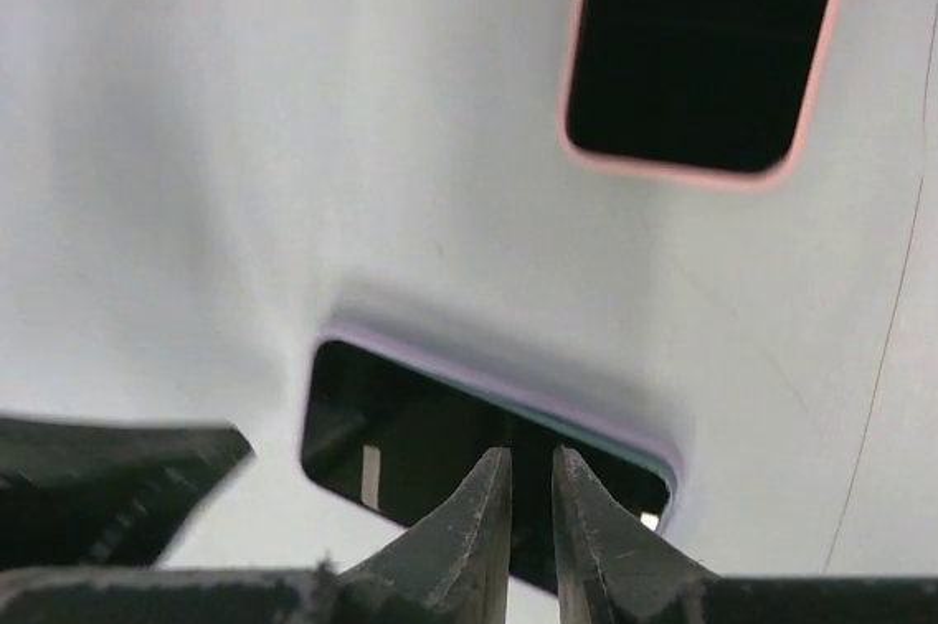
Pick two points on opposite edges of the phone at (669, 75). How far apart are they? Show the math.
Physical size ≈ 7.5 cm
Edges: (568, 64), (814, 91)
Apparent size = √((814 - 568)² + (91 - 64)²) = 247 px
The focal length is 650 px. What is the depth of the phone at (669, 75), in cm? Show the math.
Distance = focal length × physical size / apparent size = 650 × 7.5 / 247 = 19.7 cm
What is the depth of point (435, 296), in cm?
25.0
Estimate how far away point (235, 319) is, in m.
0.28
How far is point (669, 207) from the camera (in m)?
0.21
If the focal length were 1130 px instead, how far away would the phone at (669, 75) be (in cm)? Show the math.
Distance = focal length × physical size / apparent size = 1130 × 7.5 / 247 = 34.3 cm
